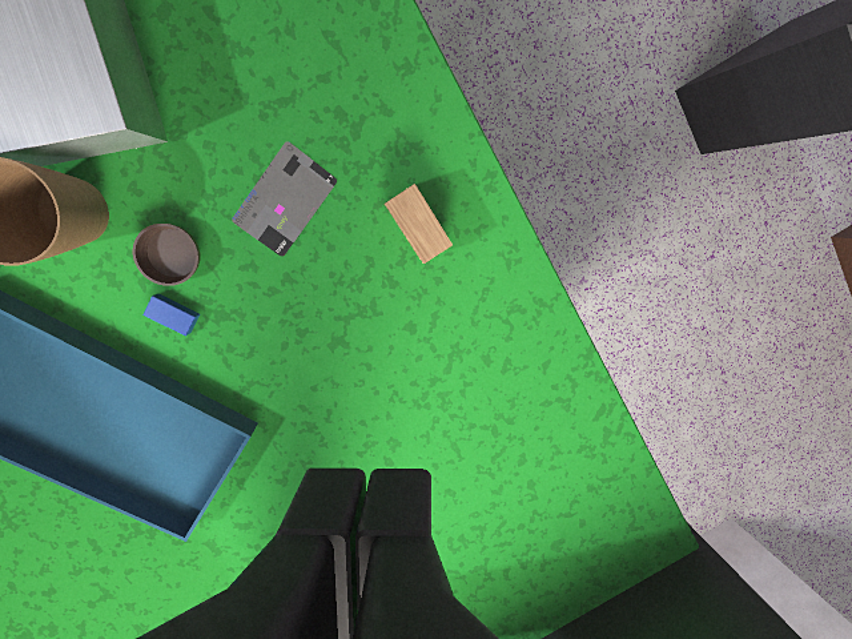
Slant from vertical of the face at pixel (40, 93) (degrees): 90
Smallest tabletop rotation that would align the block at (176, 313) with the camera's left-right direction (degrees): 30
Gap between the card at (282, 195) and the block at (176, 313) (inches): 3.4
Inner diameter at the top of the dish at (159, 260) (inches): 1.9
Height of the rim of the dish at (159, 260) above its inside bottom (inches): 0.6
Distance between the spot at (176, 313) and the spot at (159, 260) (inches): 1.9
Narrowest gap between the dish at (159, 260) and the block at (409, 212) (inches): 6.5
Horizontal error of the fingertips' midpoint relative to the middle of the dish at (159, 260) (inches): 7.0
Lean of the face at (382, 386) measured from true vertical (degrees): 90
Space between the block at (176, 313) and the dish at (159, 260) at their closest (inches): 0.5
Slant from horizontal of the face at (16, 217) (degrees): 83
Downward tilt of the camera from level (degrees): 76
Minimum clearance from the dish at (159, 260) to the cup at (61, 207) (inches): 1.1
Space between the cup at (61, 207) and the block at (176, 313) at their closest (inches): 2.5
